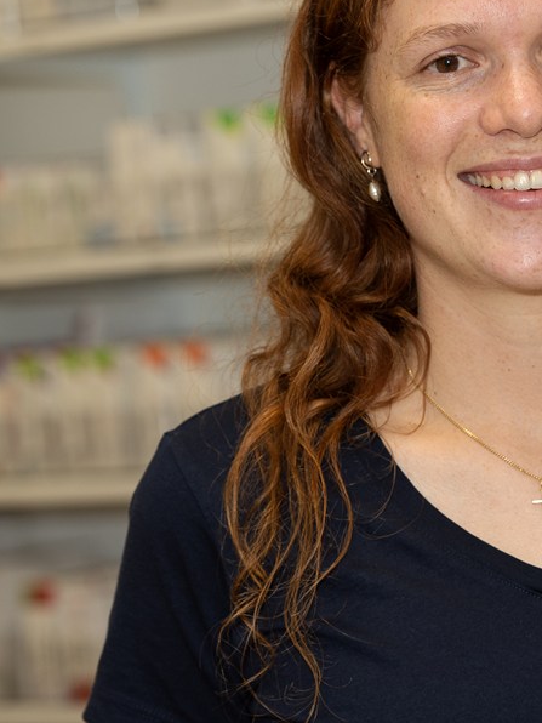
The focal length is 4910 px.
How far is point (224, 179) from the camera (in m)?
4.356
